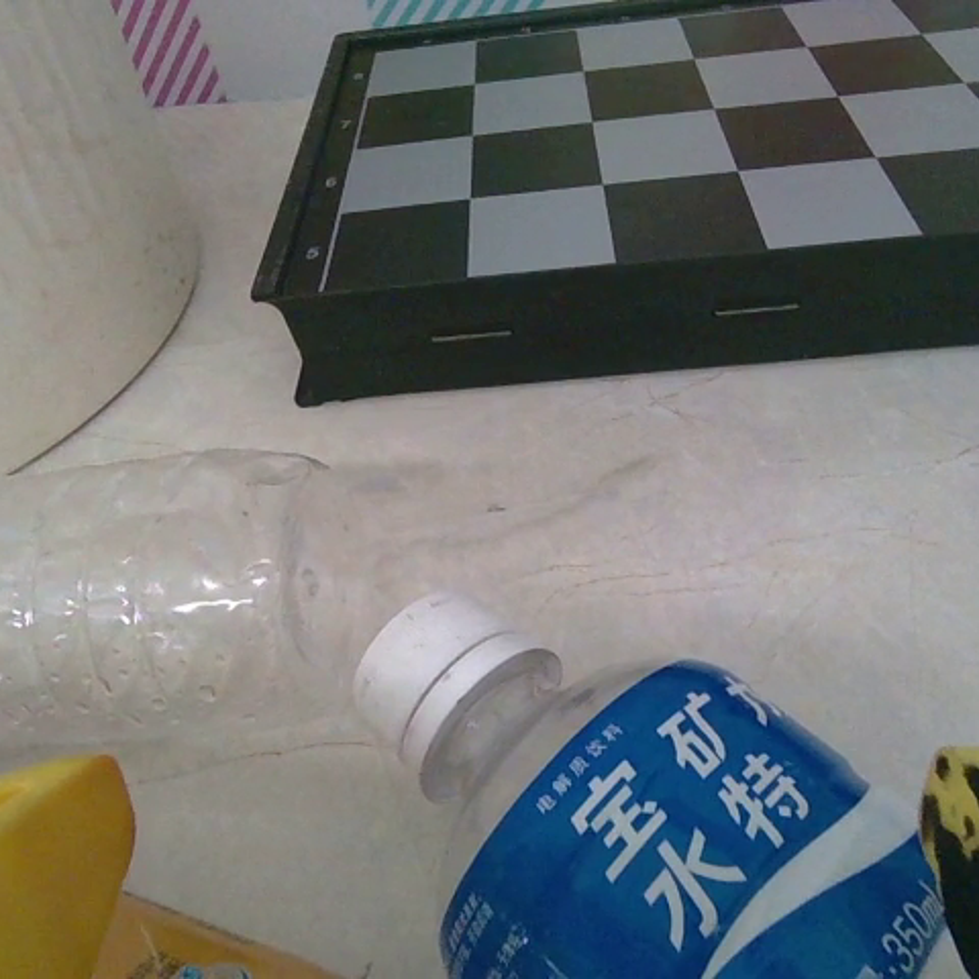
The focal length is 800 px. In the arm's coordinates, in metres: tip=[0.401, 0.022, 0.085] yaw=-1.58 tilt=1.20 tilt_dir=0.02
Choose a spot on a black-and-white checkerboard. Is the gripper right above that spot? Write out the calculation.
Black-and-white checkerboard: at (727, 184)
Where the gripper would land: (531, 824)
Error right in the picture ≈ 0.058 m
Error up in the picture ≈ 0.182 m
Picture right, in the arm's axes = (cos(yaw), sin(yaw)) = (cos(-1.58), sin(-1.58)) = (-0.009, -1.000)
Picture up, in the arm's axes = (-sin(yaw), cos(yaw)) = (1.000, -0.009)
Move = error right × picture right + error up × picture up = 0.058 × (-0.009, -1.000) + 0.182 × (1.000, -0.009) = (0.181, -0.060) m
New position = tip + move = (0.401, 0.022) + (0.181, -0.060) = (0.582, -0.038) m
Length of the move = √(0.181² + (-0.060)²) = 0.191 m
Lined up (within 0.02 m)? 0.191 ≥ 0.02, so no
